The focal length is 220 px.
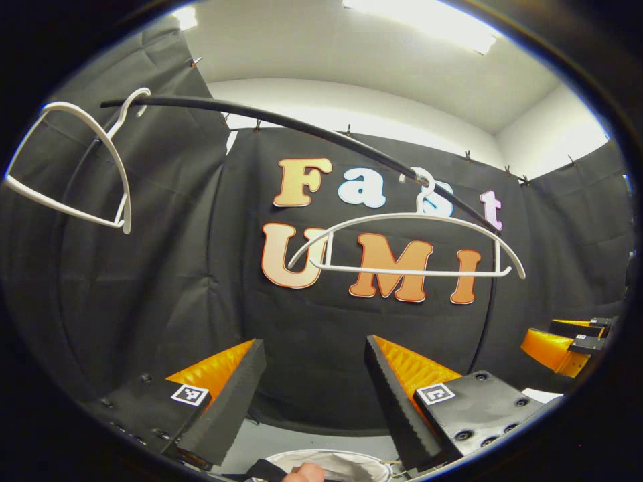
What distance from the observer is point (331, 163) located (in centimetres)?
101.1

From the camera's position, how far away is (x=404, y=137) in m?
1.31

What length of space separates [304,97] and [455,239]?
1.52 metres

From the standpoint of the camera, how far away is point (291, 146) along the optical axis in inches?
41.86

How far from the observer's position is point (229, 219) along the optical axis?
1018 millimetres

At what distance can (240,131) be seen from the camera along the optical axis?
1.10 meters

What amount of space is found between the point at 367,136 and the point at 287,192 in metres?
0.58

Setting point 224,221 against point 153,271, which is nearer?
point 153,271

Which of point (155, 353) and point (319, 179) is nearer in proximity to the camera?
point (155, 353)

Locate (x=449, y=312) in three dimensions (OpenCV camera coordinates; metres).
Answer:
(0.621, 0.385, 0.845)

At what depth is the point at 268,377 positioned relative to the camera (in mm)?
817

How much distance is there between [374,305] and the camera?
35.04 inches

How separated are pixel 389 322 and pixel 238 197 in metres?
1.02

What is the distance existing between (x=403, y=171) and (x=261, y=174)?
3.030ft

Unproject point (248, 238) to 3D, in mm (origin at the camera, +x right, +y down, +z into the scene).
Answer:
(-370, -14, 1038)

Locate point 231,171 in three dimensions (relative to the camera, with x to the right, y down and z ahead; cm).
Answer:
(-49.5, -43.9, 105.6)

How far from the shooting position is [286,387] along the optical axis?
0.79m

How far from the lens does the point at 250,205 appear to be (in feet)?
3.46

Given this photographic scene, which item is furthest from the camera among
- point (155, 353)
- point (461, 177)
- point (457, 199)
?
point (461, 177)

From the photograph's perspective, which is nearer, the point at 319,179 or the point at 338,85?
the point at 319,179

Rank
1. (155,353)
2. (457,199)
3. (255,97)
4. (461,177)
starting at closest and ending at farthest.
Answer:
(457,199) < (155,353) < (461,177) < (255,97)

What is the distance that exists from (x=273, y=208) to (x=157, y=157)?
61.0cm

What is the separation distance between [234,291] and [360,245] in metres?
0.66
